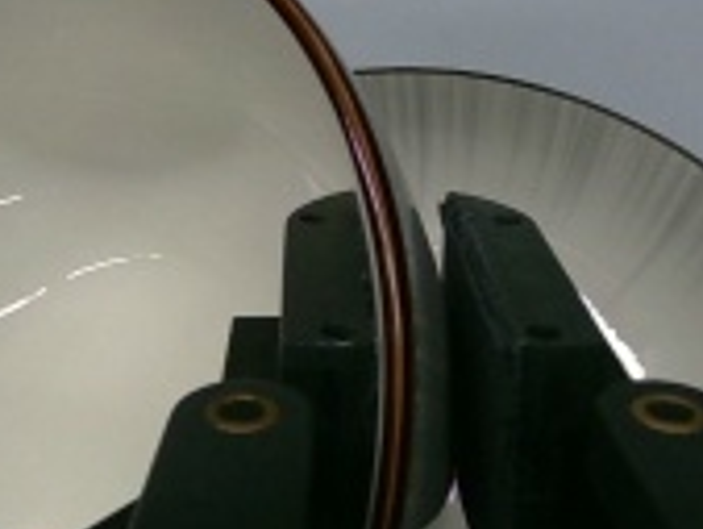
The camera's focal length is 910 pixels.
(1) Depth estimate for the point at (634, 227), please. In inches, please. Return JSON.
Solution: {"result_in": 6.9}
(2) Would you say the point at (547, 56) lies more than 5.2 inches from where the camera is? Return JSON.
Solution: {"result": true}
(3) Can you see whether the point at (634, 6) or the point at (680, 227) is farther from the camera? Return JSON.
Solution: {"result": "point at (634, 6)"}
